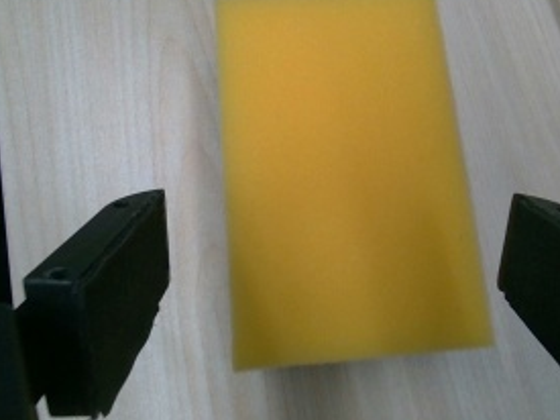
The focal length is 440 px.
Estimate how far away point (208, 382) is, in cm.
14.6
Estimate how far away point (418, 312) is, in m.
0.118
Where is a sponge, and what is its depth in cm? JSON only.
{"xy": [355, 257], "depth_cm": 12.0}
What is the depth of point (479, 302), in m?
0.119
